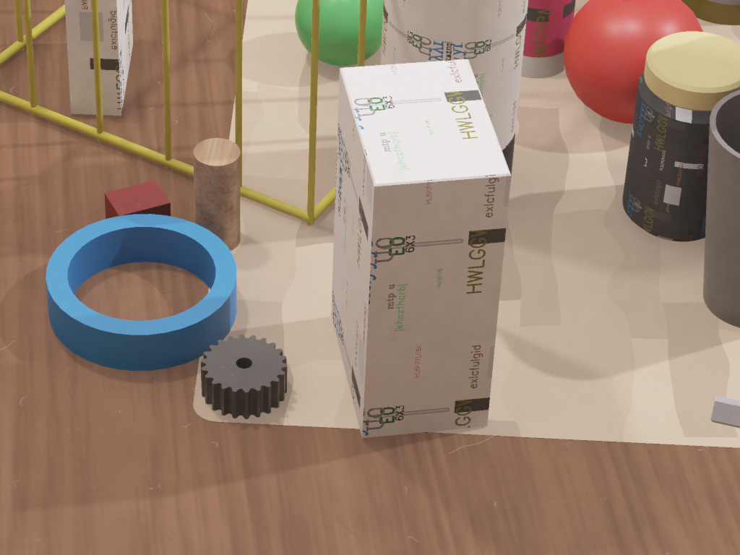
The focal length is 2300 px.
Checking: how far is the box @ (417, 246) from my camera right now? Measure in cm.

around 105.4 cm

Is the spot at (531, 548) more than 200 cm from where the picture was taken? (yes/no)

no

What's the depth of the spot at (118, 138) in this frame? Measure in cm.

around 129.9 cm

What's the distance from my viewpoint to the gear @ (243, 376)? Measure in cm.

around 113.2 cm

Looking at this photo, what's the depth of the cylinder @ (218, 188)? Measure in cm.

around 120.6 cm

